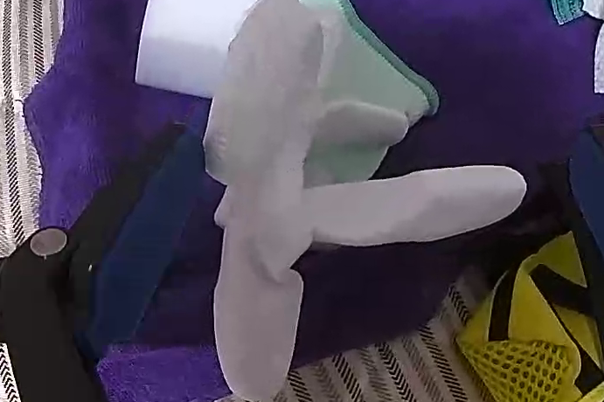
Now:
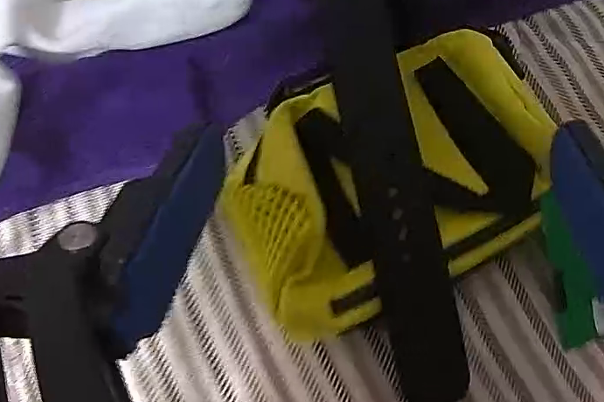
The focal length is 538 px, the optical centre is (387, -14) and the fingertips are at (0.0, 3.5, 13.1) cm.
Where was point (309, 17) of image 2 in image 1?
[545, 188]
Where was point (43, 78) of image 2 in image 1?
[313, 268]
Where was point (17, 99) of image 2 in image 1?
[300, 301]
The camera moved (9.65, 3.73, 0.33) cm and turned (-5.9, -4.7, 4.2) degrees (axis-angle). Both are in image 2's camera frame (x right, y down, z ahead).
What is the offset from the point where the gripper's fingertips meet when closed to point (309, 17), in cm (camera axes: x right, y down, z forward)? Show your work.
In image 1: (545, 188)
Lens distortion: significant, but it mostly cancels in the depth
Without the rotation = (545, 188) rotated by (5.9, 4.7, -4.2) degrees = (601, 118)
Shift in x = 601 − 309 = 292 px
Pixels from centre = 601 − 387 = 214 px
Depth = (focal length × move right − pixels from centre × move ahead) / shift = (538 × 9.65 − 214 × 0.33) / 292 = (5191.7 − 70.62) / 292 = 5121.08 / 292 = 17.5 cm
Right of the camera = (x − centre x) × depth / focal length = (309 − 387) × 17.5 / 538 = -2.5 cm
Down from the camera = (y − centre y) × depth / focal length = (17 − (-14)) × 17.5 / 538 = 1.0 cm
From the fingertips = (right, down, depth) − fingertips = (-2.5, 1.0, 17.5) − (0.0, 3.5, 13.1) = (-2.5, -2.5, 4.4) cm
Between the fingers? no
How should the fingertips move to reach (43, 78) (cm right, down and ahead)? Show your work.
In image 1: (313, 268)
Lens distortion: too large to triangulate
Estimated depth ≈ 13.0 cm
Right of the camera ≈ -9.9 cm
Down from the camera ≈ 2.6 cm
From the fingertips = (right, down, depth) − fingertips = (-9.9, 2.6, 13.0) − (0.0, 3.5, 13.1) = (-9.9, -0.9, -0.1) cm
Between the fingers? no
